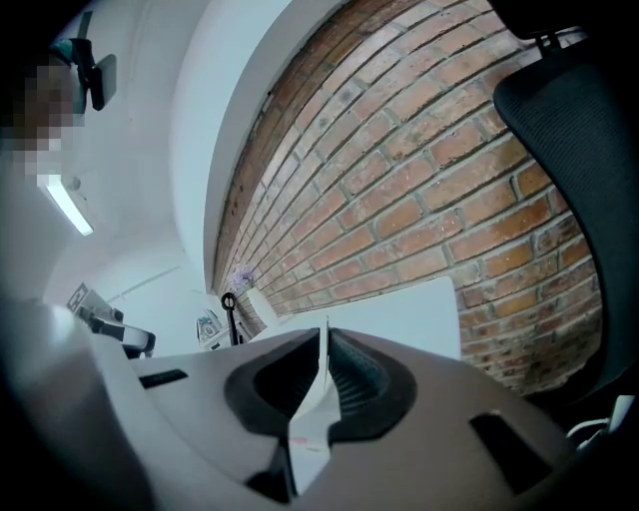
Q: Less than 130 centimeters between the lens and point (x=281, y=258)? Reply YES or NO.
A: YES
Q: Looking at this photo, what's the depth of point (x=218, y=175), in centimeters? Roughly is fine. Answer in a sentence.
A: Point (x=218, y=175) has a depth from the camera of 52 centimeters.
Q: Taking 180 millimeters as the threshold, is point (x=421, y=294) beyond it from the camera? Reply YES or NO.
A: YES
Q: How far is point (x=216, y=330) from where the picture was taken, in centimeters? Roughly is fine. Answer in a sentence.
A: The depth of point (x=216, y=330) is 176 centimeters.
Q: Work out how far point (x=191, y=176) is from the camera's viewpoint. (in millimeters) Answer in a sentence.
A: Seen from the camera, point (x=191, y=176) lies at a depth of 667 millimeters.
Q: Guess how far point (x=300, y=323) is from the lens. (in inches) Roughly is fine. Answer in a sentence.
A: The estimated depth of point (x=300, y=323) from the camera is 22 inches.
